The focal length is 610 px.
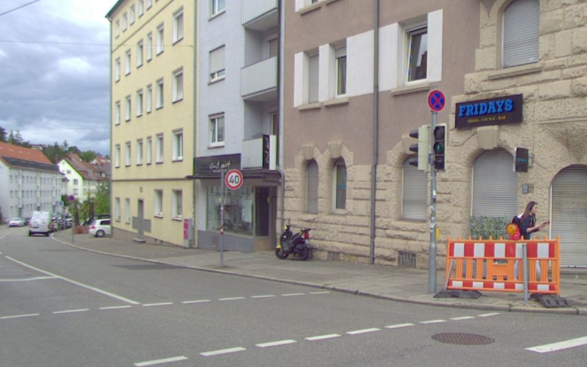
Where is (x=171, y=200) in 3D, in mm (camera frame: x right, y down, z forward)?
(-6317, 891, 32458)

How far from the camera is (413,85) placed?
52.6 feet

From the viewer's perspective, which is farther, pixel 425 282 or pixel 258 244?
pixel 258 244

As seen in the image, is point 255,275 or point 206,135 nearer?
point 255,275

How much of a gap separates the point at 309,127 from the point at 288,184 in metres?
2.18

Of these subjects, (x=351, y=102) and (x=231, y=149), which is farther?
(x=231, y=149)

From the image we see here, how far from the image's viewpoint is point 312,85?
68.1 ft

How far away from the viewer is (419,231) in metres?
15.9

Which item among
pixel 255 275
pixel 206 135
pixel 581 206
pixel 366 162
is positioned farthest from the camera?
pixel 206 135

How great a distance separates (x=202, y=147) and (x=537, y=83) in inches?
719

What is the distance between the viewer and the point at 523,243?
1048 centimetres

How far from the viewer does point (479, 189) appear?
570 inches

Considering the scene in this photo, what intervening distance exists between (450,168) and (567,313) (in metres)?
6.08

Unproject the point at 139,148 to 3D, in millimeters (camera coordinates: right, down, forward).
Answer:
(-9514, -2070, 39143)

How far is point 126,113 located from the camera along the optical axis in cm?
4178

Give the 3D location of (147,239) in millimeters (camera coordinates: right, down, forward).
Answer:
(-8505, 3188, 36635)

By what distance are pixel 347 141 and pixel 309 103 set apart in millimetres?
2431

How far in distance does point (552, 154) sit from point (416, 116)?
434 cm

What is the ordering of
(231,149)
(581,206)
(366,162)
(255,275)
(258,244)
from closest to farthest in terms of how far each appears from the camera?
(581,206), (255,275), (366,162), (258,244), (231,149)

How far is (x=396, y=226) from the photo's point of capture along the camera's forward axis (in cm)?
1664

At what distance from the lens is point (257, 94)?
23.4m

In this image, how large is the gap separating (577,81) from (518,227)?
311 centimetres

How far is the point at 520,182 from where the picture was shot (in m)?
13.2
